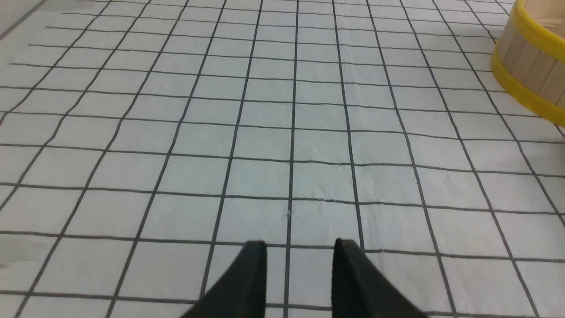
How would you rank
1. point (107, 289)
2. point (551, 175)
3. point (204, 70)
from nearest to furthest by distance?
1. point (107, 289)
2. point (551, 175)
3. point (204, 70)

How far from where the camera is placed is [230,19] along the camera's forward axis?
1.805 ft

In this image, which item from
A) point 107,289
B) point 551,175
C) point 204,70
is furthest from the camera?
point 204,70

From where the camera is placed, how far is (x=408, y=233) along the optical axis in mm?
292

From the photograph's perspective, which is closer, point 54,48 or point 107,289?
point 107,289

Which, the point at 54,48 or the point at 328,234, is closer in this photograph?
the point at 328,234

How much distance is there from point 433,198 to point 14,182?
1.074 ft

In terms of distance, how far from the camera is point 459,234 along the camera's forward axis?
292mm

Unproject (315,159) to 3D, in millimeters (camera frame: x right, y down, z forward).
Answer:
(27, -4, 345)

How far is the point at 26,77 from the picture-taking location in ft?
1.39

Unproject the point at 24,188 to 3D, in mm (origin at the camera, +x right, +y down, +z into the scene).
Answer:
(-198, 19, 306)

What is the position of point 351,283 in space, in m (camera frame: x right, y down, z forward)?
(0.016, 0.028, 0.093)

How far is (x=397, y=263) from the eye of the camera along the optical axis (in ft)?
0.90

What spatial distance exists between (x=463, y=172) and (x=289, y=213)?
0.16 meters

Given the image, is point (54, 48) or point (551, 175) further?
point (54, 48)

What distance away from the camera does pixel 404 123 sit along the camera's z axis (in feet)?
1.27

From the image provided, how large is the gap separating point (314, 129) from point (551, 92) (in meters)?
0.22

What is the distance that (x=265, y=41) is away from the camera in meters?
0.51

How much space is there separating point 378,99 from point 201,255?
0.818ft

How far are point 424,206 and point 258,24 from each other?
1.152 ft

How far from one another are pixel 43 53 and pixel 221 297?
49.1 centimetres

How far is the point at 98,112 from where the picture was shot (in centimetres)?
38.1

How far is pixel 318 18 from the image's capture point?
565 mm
